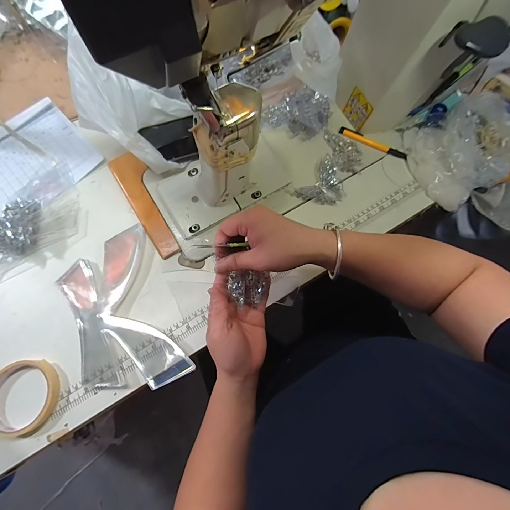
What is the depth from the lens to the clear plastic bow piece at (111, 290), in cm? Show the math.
Edges: (105, 242), (160, 387)
Actual size parallel to the image plane: about 22.2 cm
Size in the image = sqrt((160 - 105)^2 + (387 - 242)^2) = 155 px
Focal length: about 280 px
Depth = focal length * actual size / size in the image = 280 * 22.2 / 155 = 40.1 cm
